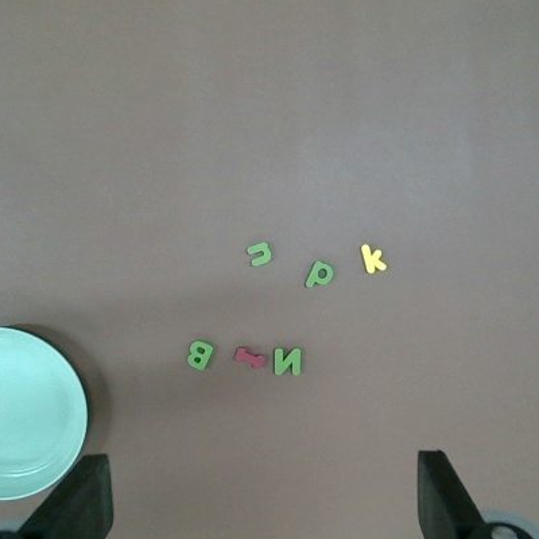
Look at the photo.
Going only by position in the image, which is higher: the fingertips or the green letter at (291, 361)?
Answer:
The green letter at (291, 361).
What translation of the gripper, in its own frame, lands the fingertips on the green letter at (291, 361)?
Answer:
Right 0.6 centimetres / down 9.7 centimetres / forward 43.2 centimetres.
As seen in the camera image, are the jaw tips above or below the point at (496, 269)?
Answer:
Below.
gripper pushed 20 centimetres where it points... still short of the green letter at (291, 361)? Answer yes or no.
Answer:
Yes.
